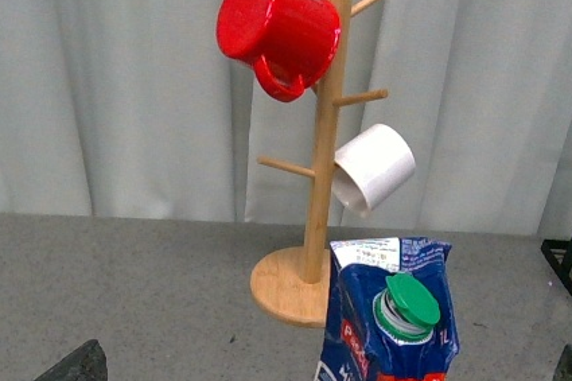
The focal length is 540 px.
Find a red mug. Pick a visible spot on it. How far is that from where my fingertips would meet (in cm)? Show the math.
Where the fingertips would meet: at (331, 360), depth: about 10.2 cm
Red mug: at (275, 28), depth: about 37.6 cm
Forward = object depth - fingertip depth = 37.6 - 10.2 = 27.4 cm
Right of the fingertips: about -1.1 cm
Down from the fingertips: about -18.3 cm
Straight-line distance = sqrt(forward^2 + right^2 + down^2) = sqrt(27.4^2 + (-1.1)^2 + (-18.3)^2) = 33.0 cm
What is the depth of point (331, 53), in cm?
40.8
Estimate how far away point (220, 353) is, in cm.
49.5
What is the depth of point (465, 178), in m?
0.675
